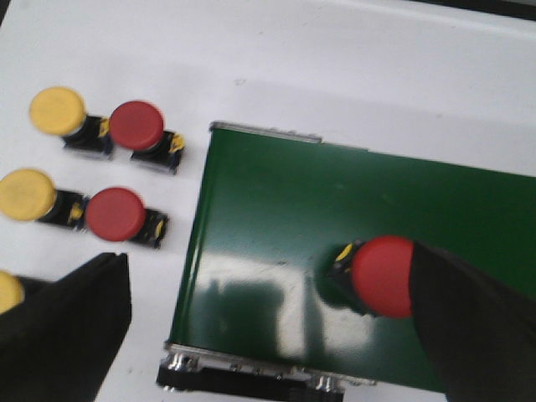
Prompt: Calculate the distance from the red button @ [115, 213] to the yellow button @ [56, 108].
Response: 8.8 centimetres

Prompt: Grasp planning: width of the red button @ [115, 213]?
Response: 3.8 centimetres

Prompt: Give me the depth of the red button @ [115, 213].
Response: 26.7 centimetres

